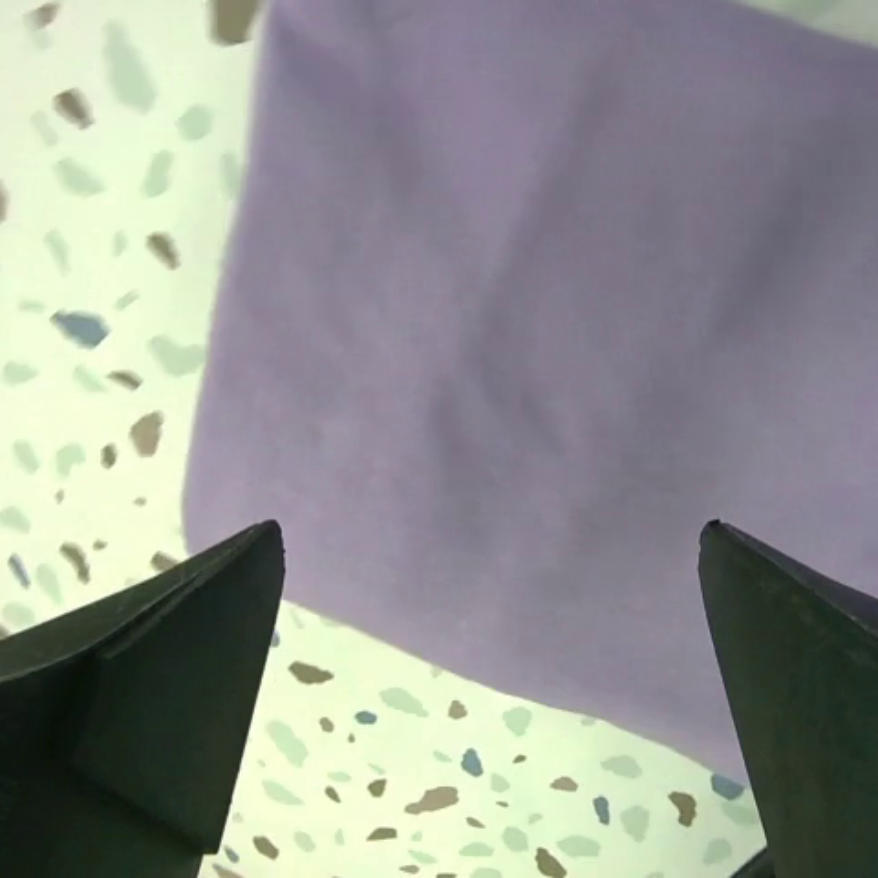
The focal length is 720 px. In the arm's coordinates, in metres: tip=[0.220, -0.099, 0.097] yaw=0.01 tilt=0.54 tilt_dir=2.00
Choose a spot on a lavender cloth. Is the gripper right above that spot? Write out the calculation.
Lavender cloth: at (597, 278)
Where the gripper would land: (559, 402)
Gap right in the image ≈ 0.010 m
Gap up in the image ≈ 0.040 m
Image right, in the arm's axes = (cos(yaw), sin(yaw)) = (cos(0.01), sin(0.01)) = (1.000, 0.010)
Image up, in the arm's axes = (-sin(yaw), cos(yaw)) = (-0.010, 1.000)
Move = gap right × image right + gap up × image up = 0.010 × (1.000, 0.010) + 0.040 × (-0.010, 1.000) = (0.010, 0.040) m
Goal = tip + move = (0.220, -0.099) + (0.010, 0.040) = (0.230, -0.059) m
Distance to move = √(0.010² + 0.040²) = 0.041 m
Lined up (within 0.02 m)? 0.041 ≥ 0.02, so no
